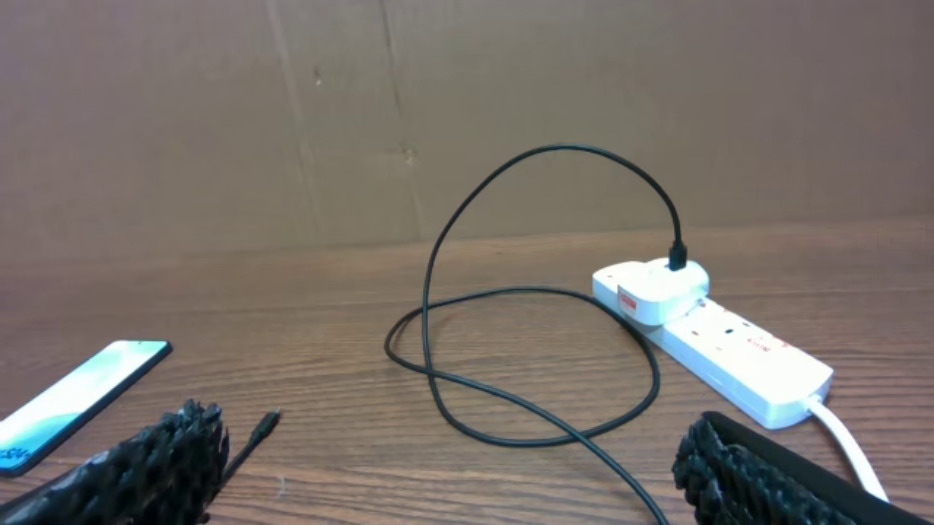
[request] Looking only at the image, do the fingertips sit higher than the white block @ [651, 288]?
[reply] No.
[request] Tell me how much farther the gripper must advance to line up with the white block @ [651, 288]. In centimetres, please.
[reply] Approximately 26.5 cm.
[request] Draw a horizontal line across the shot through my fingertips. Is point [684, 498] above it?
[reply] No.
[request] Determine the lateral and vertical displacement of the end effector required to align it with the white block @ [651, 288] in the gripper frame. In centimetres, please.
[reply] It's 15.0 cm to the right and 10.7 cm down.
